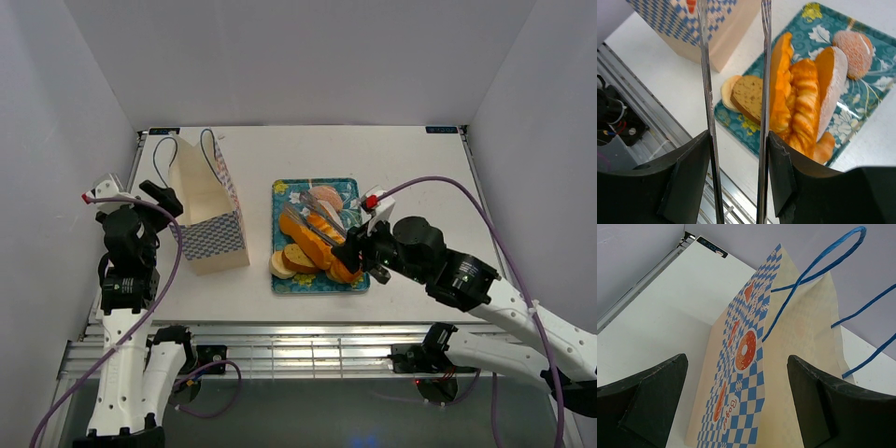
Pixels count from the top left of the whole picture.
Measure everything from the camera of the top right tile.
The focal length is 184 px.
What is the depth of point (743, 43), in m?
0.474
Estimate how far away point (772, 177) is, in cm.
12.0
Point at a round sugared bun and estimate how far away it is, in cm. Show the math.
Pixel: (851, 51)
Edges: (845, 30), (865, 74)
Span in the image = √((865 - 845)² + (74 - 30)²) = 48 px
Actual span ≈ 10.0 cm
Depth = focal length × actual span / span in the image = 184 × 10.0 / 48 = 38.3 cm
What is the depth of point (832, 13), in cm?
43.4
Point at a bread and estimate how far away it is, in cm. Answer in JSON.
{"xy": [802, 98], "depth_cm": 30.7}
